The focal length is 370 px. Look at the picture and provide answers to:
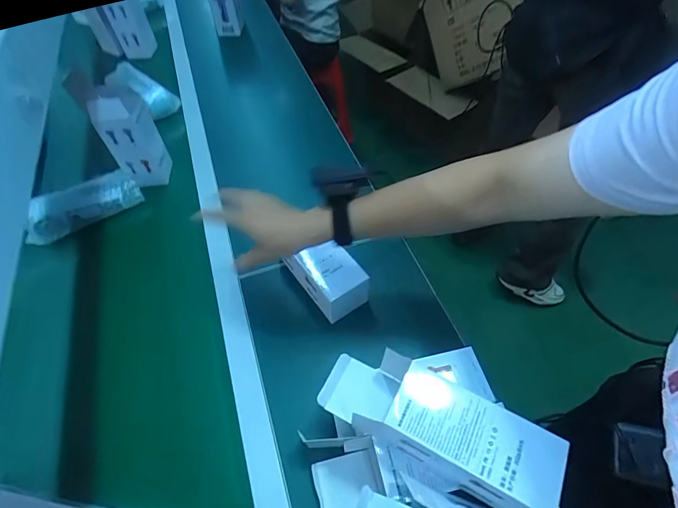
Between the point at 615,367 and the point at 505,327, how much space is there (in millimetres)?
346

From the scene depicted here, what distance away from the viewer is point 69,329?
624 millimetres

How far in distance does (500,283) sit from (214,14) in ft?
3.991

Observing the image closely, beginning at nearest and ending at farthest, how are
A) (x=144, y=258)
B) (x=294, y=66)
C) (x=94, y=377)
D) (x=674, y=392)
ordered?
1. (x=674, y=392)
2. (x=94, y=377)
3. (x=144, y=258)
4. (x=294, y=66)

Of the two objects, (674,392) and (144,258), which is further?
(144,258)

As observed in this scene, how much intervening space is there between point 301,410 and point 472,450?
247 millimetres

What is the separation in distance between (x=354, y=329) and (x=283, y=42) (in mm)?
655

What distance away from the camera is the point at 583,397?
120.8 centimetres

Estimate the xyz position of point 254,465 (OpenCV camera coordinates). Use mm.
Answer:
(-113, 283, 500)

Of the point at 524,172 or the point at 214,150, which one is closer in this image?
the point at 524,172

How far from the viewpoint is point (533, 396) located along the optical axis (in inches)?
49.16

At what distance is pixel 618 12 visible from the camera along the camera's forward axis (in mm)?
772

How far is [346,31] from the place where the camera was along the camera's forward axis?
1.591m

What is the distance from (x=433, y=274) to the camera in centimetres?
129.5

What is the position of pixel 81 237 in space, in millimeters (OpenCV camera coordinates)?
(-460, -30, 669)

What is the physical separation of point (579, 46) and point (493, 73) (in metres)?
0.453

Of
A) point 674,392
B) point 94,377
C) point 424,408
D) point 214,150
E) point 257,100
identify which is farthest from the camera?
point 214,150

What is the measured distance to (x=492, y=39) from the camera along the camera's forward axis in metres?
1.307

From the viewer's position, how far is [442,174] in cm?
42.0

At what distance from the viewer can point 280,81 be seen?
958 millimetres

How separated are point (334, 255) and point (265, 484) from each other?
317 millimetres

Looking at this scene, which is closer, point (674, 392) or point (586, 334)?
point (674, 392)

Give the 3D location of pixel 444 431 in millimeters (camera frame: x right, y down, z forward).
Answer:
(102, 171, 362)
